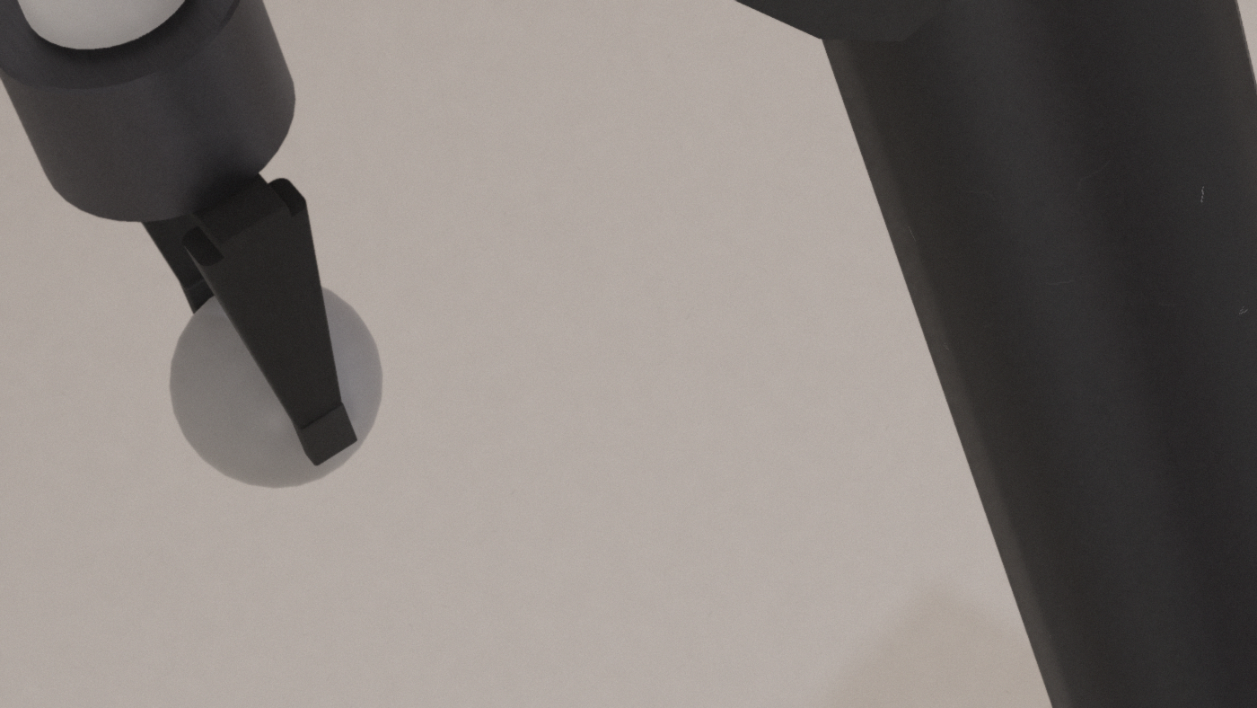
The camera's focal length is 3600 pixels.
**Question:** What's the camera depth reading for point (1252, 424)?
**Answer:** 73.0 centimeters.

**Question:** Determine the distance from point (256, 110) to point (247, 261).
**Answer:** 4.4 centimeters.

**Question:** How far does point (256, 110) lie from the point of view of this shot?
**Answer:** 100.5 centimeters.

